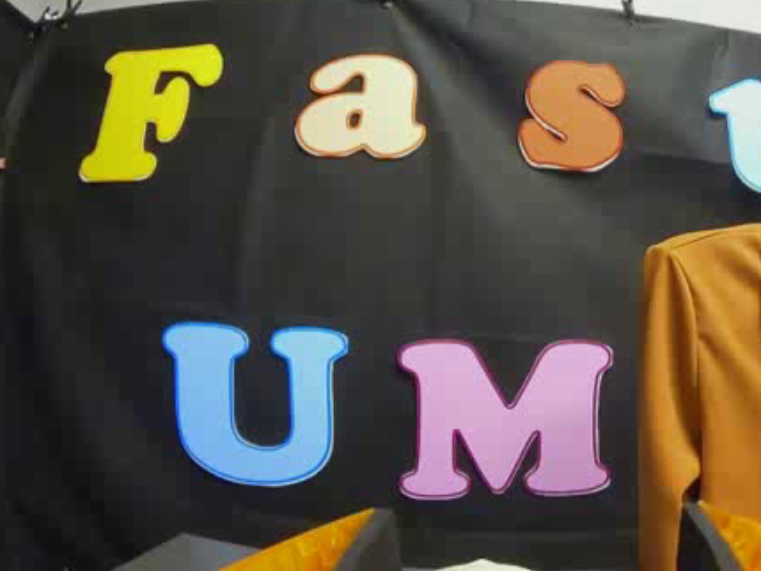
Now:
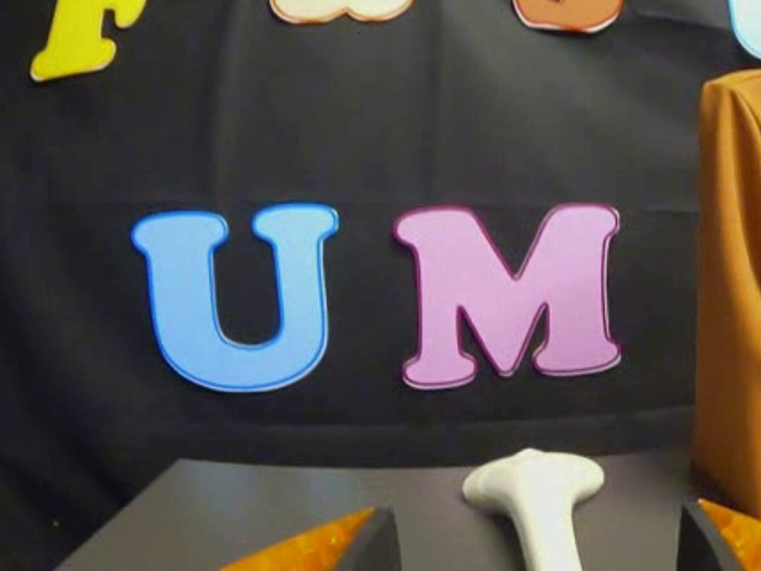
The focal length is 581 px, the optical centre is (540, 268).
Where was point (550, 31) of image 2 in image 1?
[553, 170]
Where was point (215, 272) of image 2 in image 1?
[235, 379]
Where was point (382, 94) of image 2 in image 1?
[394, 228]
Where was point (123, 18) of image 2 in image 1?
[163, 133]
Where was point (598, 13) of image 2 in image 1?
[599, 152]
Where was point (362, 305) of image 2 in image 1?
[366, 422]
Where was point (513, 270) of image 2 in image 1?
[508, 400]
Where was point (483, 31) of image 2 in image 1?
[489, 170]
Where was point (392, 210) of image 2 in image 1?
[398, 339]
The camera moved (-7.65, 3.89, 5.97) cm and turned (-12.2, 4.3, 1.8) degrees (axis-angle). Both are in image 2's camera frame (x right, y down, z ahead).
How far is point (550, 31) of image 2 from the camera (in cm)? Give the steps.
Same point in image 1: (553, 170)
Lens distortion: too large to triangulate
Depth ~ 89.6 cm
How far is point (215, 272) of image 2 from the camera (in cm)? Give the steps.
Same point in image 1: (235, 379)
Lens distortion: too large to triangulate
Depth ~ 75.9 cm
